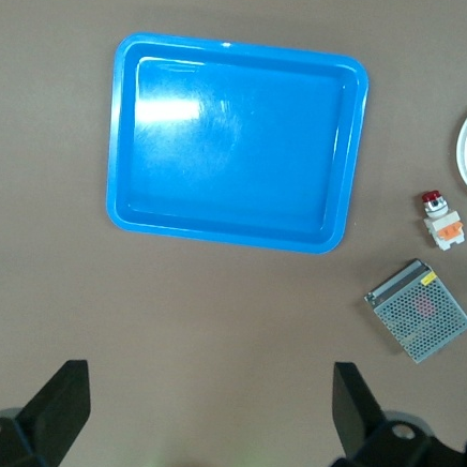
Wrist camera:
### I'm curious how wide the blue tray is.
33.1 cm.

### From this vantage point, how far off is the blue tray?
58.4 cm.

